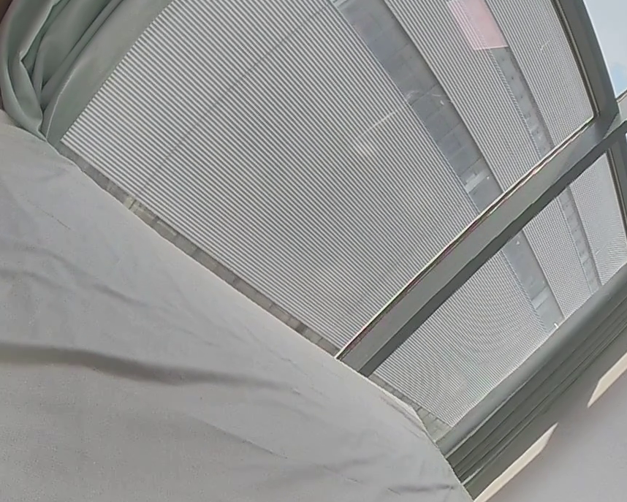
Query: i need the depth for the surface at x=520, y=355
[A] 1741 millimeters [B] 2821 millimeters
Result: A
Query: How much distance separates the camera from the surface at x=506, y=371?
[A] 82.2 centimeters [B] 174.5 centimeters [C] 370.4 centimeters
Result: B
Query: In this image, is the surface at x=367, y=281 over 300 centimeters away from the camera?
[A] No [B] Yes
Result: A
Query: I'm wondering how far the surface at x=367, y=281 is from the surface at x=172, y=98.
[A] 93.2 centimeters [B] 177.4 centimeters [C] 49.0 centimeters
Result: A
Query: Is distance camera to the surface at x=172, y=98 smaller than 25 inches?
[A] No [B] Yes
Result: A
